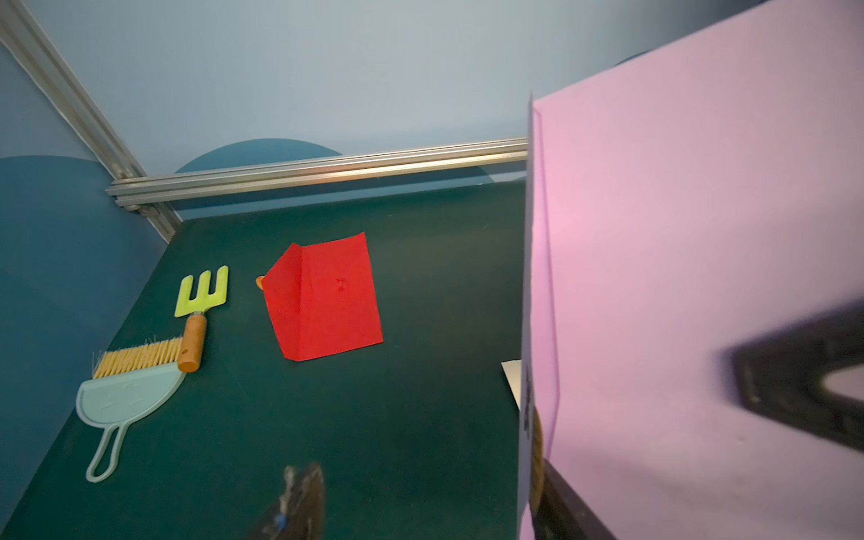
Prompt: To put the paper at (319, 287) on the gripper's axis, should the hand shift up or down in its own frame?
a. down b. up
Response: a. down

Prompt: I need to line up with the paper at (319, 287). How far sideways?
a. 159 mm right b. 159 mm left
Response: b. 159 mm left

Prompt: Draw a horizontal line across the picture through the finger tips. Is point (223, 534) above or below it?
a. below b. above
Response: a. below

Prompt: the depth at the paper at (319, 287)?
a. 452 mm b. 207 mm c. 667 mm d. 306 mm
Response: a. 452 mm

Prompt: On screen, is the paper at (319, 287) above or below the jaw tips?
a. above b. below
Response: a. above

